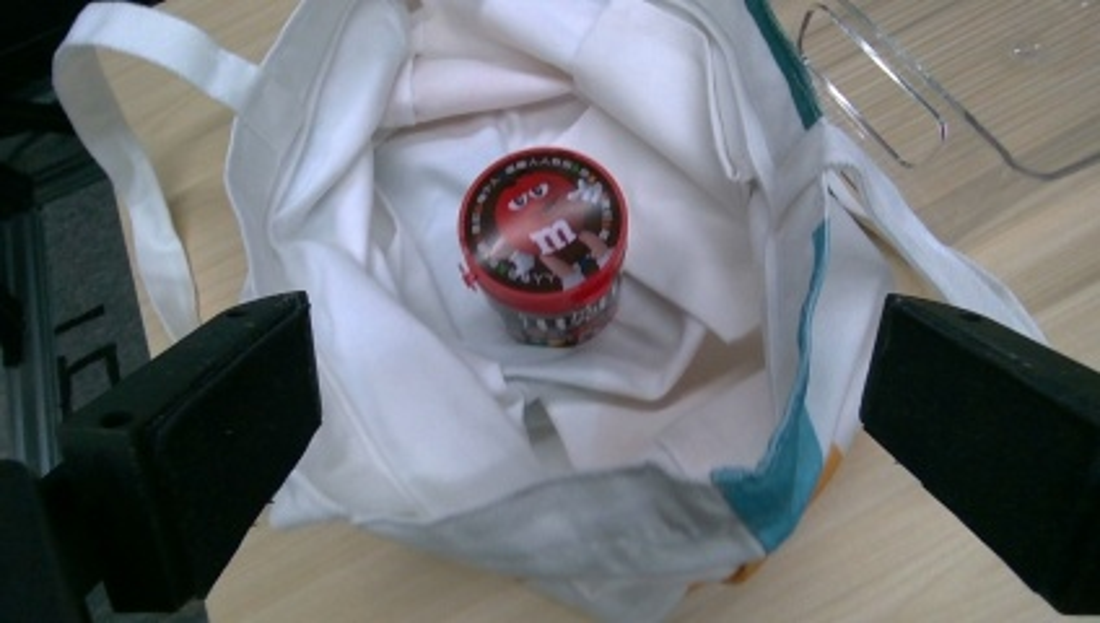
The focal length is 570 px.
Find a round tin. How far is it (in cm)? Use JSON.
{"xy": [543, 203], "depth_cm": 21.1}
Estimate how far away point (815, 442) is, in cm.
16.9
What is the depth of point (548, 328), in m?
0.23
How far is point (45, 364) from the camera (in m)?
1.03
